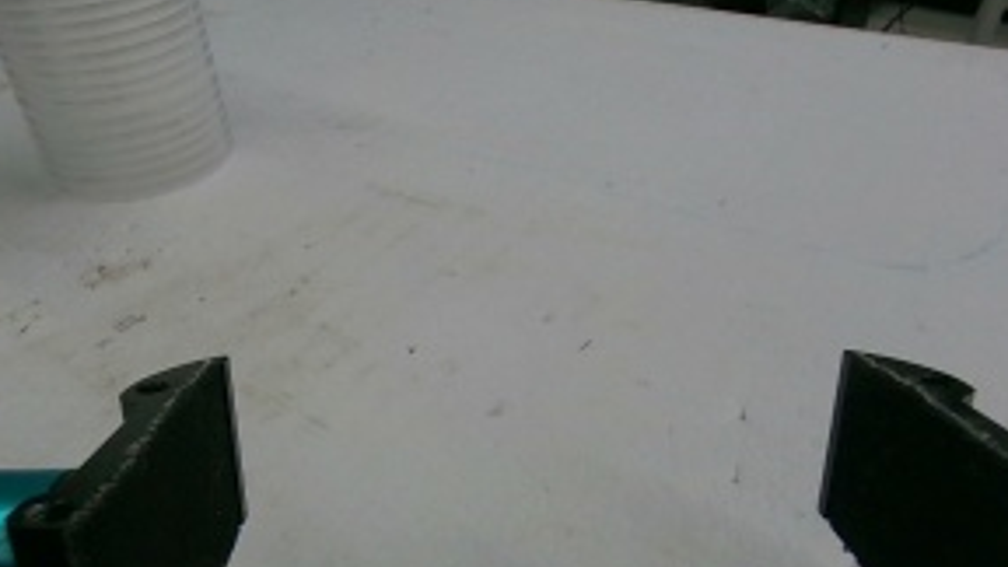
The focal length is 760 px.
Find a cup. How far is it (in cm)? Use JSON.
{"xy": [103, 64], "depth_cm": 24.4}
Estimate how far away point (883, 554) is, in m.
0.09
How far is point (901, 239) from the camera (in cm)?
22.0
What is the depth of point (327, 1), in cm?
45.6
